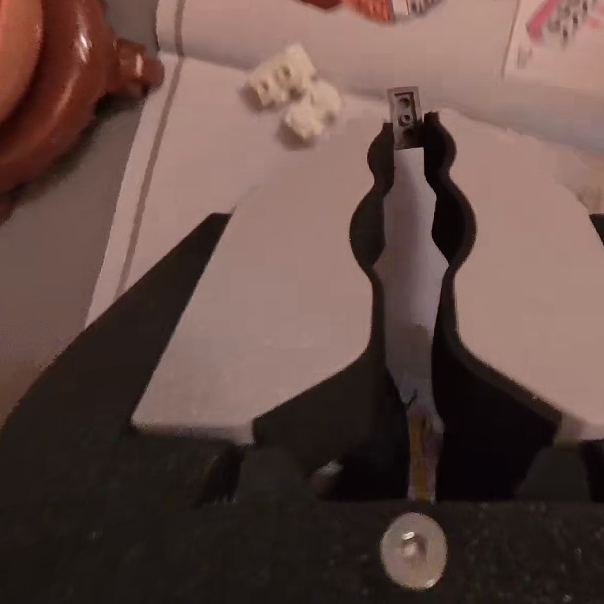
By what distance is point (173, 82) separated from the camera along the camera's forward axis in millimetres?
171

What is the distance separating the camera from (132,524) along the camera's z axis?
2.59 inches

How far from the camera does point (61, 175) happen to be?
18.5 cm

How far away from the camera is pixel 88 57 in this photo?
15.3 centimetres

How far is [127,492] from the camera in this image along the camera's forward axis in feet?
0.225
